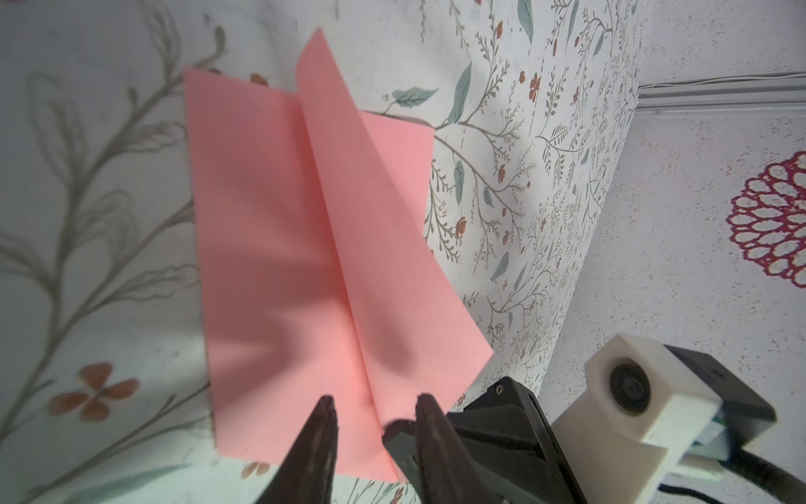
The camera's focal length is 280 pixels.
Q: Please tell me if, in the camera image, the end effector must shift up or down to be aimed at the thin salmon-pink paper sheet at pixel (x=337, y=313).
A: up
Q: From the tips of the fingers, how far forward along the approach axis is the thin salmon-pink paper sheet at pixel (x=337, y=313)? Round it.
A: 3 centimeters
